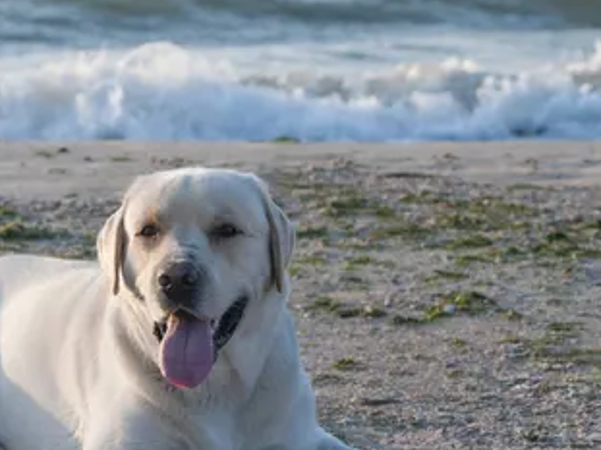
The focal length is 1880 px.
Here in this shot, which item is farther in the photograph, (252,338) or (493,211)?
(493,211)

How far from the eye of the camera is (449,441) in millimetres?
6245

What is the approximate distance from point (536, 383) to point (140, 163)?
17.8ft

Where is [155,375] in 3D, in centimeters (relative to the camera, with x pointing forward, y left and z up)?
(535, 41, -43)

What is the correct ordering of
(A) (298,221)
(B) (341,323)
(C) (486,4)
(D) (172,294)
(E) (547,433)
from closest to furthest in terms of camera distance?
(D) (172,294) < (E) (547,433) < (B) (341,323) < (A) (298,221) < (C) (486,4)

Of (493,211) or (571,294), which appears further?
(493,211)

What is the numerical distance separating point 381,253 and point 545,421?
2846 millimetres

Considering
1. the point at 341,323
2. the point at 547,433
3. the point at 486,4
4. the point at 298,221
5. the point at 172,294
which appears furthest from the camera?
the point at 486,4

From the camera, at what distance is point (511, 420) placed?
648 centimetres

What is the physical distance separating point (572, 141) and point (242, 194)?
899 cm

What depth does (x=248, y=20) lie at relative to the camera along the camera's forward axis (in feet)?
70.9

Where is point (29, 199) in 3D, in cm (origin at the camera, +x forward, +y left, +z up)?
(1053, 152, 14)

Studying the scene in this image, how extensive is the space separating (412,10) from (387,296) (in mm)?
14414

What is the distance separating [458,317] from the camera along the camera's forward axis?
7.99m

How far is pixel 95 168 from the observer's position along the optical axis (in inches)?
461

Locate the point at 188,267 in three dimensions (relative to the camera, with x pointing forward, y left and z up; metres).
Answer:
(5.01, 0.30, -0.11)

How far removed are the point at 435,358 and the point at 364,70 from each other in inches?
433

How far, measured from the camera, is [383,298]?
8309 mm

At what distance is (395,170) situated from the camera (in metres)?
11.6

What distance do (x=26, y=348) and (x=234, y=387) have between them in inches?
37.7

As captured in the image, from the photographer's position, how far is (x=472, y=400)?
6.73 metres

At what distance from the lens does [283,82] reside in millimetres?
17349

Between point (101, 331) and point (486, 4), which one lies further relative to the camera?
point (486, 4)
